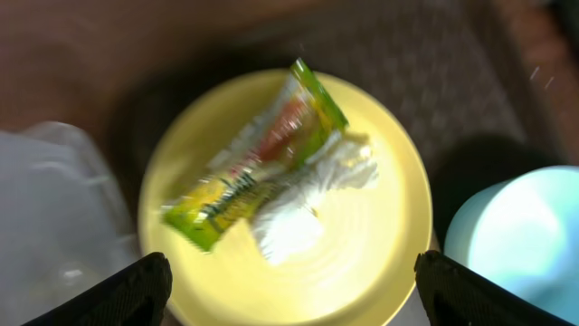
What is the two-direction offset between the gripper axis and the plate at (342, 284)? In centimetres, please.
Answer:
right 3.6, down 9.6
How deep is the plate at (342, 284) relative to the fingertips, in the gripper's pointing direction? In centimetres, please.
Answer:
7.8
